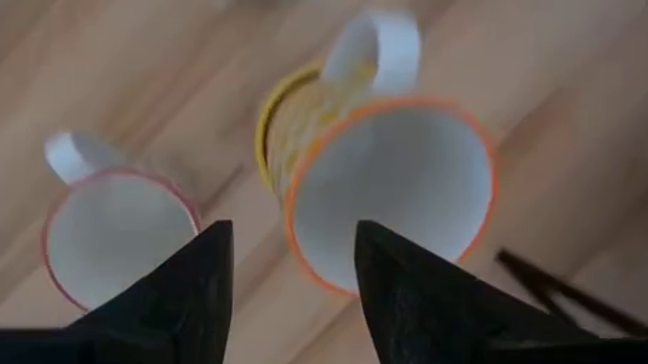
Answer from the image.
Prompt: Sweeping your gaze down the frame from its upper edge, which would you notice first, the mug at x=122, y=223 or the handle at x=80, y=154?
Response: the handle

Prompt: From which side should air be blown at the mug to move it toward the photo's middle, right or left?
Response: left

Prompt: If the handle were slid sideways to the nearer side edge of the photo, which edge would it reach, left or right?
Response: left

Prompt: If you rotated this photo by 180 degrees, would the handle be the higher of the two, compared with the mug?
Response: no

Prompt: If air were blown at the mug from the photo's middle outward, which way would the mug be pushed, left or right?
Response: left

